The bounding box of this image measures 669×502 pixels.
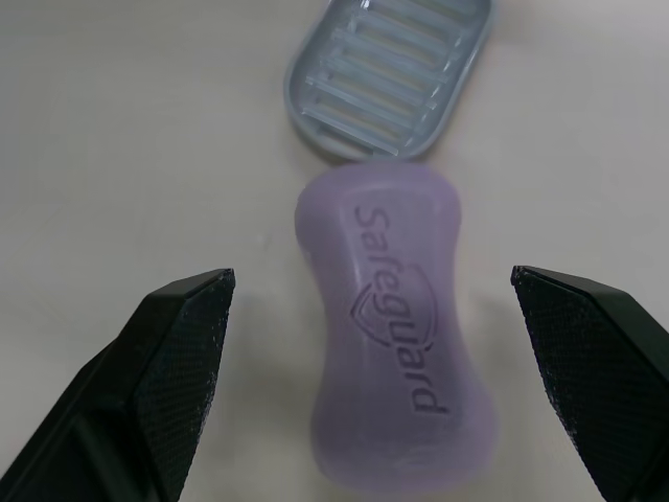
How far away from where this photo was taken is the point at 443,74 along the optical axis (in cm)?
14.6

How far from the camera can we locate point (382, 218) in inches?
4.31

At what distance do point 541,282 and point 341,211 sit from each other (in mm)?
52

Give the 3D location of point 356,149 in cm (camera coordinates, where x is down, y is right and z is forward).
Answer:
(-3.3, 0.6, 13.1)

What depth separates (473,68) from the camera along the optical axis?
0.491ft

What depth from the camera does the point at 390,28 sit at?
0.502 ft

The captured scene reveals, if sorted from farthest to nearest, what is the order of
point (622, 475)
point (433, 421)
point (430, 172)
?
point (430, 172) > point (433, 421) > point (622, 475)

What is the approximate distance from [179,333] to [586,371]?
72 millimetres

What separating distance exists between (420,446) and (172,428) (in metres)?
0.05

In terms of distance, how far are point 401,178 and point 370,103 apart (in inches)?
1.43

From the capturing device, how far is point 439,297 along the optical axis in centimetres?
10.3

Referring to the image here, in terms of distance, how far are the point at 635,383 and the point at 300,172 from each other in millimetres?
100

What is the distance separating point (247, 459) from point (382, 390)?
3.4cm

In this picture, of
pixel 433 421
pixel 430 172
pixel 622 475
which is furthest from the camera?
pixel 430 172

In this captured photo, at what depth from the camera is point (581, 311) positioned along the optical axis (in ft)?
0.24

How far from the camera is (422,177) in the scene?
4.83 inches

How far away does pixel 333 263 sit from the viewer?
106 millimetres

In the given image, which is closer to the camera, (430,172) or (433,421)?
(433,421)

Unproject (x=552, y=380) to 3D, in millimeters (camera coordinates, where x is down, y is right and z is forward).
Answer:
(26, 45, 83)

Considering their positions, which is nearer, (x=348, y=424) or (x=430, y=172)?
(x=348, y=424)

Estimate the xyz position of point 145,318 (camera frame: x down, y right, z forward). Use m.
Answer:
(0.011, -0.032, 0.068)

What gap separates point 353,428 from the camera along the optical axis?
89 millimetres

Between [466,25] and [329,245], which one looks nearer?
[329,245]
